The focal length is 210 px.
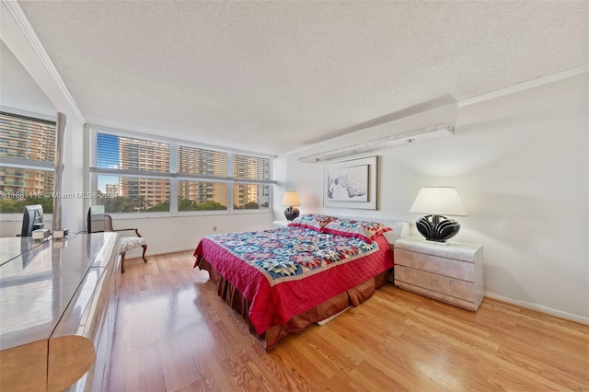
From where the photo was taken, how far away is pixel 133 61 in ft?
6.17

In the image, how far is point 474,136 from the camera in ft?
8.30

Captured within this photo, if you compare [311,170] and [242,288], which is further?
[311,170]

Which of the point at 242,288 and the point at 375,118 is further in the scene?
the point at 375,118

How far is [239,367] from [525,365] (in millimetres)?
1997

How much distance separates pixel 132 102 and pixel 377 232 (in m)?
3.64

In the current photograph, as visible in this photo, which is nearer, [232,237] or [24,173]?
[24,173]

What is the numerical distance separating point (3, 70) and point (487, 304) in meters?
4.26

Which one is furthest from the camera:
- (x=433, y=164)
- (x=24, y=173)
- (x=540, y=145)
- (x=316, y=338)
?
(x=433, y=164)

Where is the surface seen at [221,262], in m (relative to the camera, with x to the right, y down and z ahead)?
(-0.81, 0.74, 2.34)

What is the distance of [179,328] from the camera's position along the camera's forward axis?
189 cm

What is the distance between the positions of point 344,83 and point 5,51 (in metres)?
2.42

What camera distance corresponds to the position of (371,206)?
3.51 m

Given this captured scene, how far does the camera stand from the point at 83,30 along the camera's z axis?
1552mm

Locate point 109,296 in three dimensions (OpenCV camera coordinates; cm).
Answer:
(-94, 52, 108)

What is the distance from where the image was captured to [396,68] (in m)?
1.97

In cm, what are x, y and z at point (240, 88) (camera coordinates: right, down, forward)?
(-59, -118, 234)

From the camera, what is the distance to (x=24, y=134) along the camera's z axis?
1282 mm

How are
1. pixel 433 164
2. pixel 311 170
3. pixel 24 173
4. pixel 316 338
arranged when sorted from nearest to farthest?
pixel 24 173 < pixel 316 338 < pixel 433 164 < pixel 311 170

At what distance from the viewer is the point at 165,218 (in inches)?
164

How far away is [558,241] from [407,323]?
5.54 ft

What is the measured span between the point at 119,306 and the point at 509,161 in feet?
14.6

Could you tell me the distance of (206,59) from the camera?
1851mm
